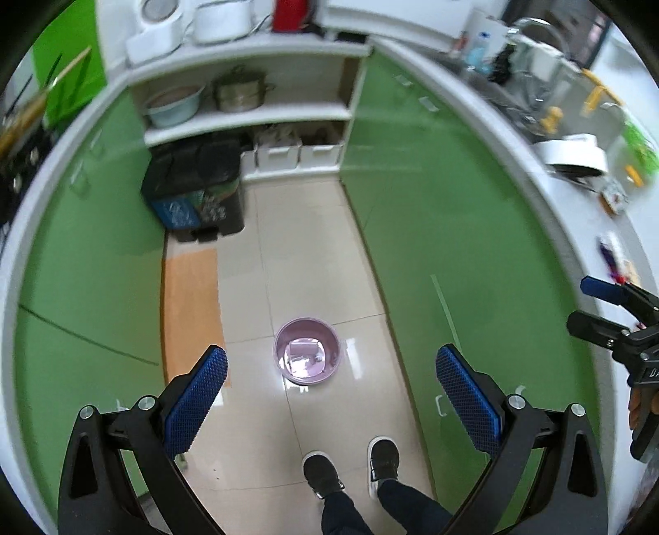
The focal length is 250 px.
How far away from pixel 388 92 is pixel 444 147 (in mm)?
337

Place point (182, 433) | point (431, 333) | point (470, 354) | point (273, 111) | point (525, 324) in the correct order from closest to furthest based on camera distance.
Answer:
point (182, 433), point (525, 324), point (470, 354), point (431, 333), point (273, 111)

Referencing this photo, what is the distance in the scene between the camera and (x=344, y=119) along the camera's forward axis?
0.982m

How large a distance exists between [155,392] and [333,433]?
0.660 meters

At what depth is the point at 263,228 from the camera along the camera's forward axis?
3.773ft

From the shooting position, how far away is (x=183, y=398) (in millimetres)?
68

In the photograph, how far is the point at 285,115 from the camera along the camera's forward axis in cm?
91.4

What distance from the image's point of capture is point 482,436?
6.2 centimetres

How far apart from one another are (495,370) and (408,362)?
441 millimetres

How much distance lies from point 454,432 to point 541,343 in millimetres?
447

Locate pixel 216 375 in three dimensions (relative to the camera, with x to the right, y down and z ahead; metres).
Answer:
(-0.049, 0.042, 0.094)

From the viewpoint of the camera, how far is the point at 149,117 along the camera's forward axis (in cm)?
73.0

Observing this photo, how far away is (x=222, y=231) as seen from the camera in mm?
1071

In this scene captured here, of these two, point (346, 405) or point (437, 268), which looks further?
point (346, 405)

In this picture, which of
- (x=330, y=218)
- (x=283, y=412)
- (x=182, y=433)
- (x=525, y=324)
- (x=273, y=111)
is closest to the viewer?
(x=182, y=433)

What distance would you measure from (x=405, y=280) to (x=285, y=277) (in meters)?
0.504

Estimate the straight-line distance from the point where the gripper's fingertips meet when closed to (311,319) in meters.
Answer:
0.675

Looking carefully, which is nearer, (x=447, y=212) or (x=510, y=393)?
(x=510, y=393)

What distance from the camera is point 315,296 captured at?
1040mm

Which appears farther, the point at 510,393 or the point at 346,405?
the point at 346,405

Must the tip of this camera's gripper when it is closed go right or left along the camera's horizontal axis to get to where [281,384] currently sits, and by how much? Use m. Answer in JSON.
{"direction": "left", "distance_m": 0.188}

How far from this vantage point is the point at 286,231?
3.791 ft

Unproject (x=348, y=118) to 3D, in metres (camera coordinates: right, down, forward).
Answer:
(0.074, -0.719, 0.976)

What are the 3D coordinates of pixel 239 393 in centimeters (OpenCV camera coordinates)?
(-34.4, 43.0, 83.2)

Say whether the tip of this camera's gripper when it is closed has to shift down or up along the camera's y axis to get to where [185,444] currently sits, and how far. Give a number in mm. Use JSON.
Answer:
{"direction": "down", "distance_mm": 22}

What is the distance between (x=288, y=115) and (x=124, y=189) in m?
0.725

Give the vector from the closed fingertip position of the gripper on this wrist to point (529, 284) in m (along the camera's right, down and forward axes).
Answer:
(0.346, -0.024, 0.214)
